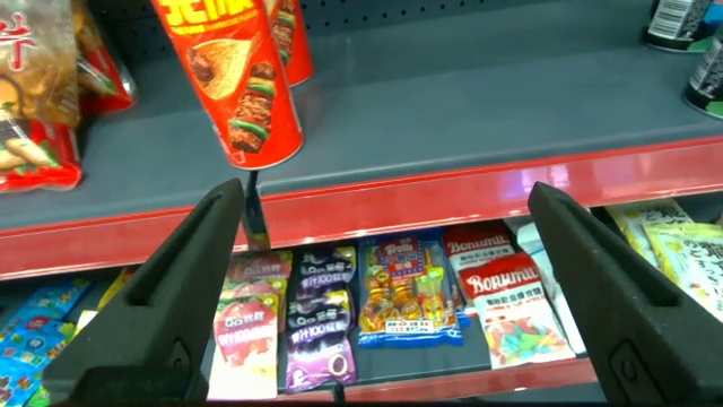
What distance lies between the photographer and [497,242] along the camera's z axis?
2.181 ft

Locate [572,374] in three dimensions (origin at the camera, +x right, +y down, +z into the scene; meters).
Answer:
(0.316, 0.249, 0.549)

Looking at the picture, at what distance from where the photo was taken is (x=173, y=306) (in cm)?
7.7

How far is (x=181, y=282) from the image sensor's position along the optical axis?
0.082 m

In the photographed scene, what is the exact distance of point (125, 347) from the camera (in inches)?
2.61

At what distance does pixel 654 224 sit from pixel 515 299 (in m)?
0.319

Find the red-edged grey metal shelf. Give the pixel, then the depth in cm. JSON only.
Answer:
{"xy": [452, 102], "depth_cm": 31.8}

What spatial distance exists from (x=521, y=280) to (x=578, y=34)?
0.365 meters

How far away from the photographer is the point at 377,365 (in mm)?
553

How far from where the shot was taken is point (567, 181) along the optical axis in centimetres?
25.6

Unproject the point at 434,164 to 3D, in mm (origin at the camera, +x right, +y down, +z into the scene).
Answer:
(50, -31, 257)

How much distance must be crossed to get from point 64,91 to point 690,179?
0.511 m

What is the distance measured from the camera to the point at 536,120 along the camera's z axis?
285 millimetres

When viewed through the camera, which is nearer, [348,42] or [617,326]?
[617,326]

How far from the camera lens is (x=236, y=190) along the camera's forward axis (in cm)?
12.0

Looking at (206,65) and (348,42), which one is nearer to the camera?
(206,65)

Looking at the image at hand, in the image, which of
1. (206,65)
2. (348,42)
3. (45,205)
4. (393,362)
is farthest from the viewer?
(393,362)

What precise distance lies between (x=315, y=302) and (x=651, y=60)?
1.777 feet
